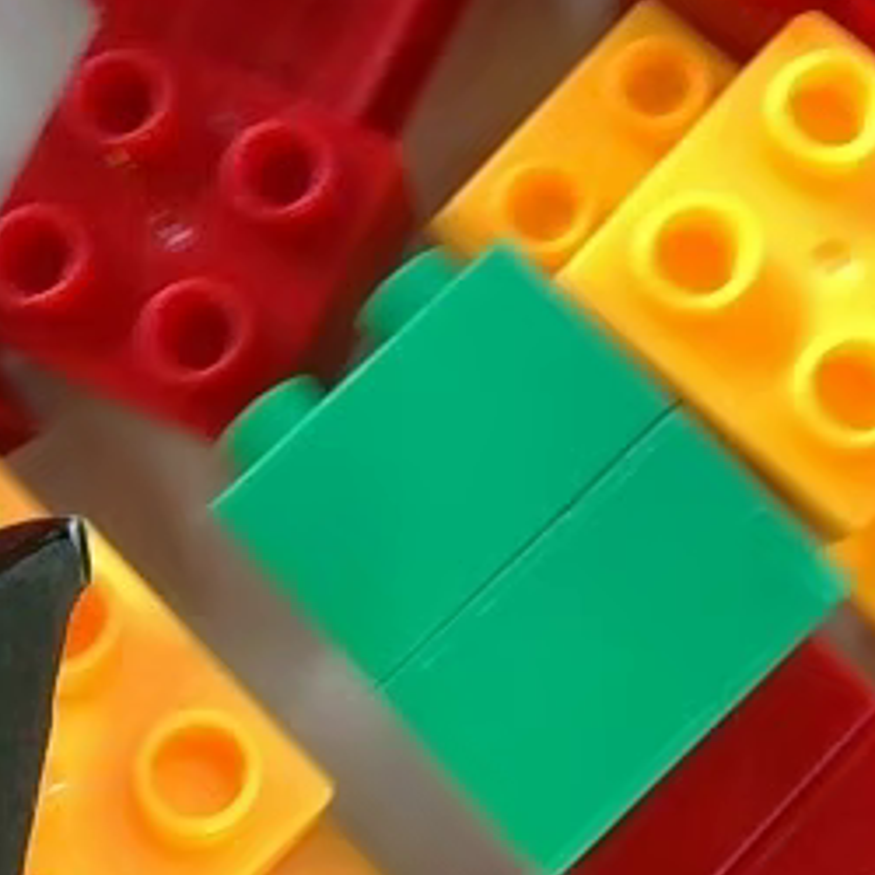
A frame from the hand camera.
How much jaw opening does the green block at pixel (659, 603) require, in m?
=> 0.018 m
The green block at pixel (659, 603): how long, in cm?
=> 3.1 cm
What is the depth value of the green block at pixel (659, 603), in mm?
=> 104 mm
